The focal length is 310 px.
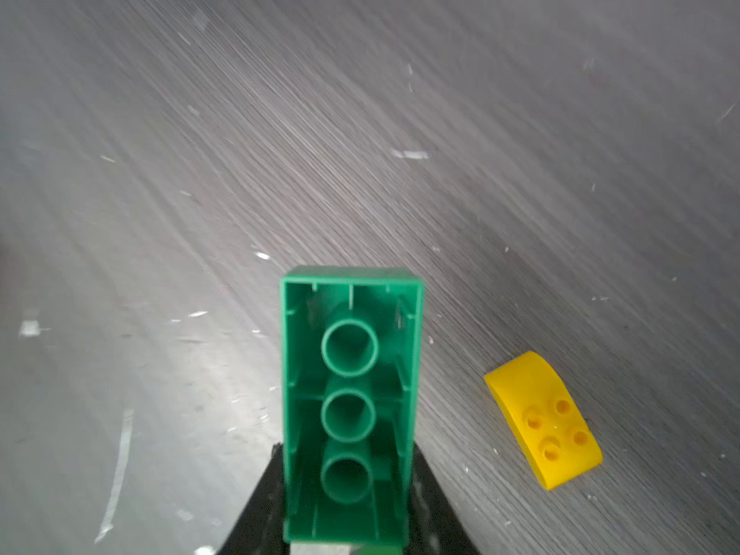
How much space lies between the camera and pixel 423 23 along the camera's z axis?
0.21 m

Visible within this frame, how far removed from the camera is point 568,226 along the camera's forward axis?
7.68 inches

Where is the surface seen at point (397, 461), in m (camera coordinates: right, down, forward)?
(0.007, 0.050, 0.090)

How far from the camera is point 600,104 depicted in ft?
0.67

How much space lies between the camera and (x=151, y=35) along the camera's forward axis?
0.22 m

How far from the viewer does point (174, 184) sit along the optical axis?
209 mm

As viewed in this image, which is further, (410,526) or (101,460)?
(101,460)

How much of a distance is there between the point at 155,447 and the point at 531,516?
9.03 inches

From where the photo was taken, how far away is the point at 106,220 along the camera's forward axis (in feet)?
0.69

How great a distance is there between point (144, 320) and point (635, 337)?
30.3cm

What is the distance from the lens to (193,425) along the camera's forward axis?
7.53 inches

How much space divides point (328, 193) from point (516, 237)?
0.396 feet

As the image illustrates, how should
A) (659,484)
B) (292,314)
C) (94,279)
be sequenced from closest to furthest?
(292,314) < (659,484) < (94,279)

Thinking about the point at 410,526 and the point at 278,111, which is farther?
the point at 278,111

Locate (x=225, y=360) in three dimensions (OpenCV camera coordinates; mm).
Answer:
(-94, 50, 195)

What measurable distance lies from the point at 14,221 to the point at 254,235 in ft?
0.61

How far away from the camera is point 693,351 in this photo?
7.26 inches

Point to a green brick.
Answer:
(350,366)

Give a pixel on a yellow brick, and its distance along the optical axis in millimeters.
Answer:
(545, 419), 164 millimeters
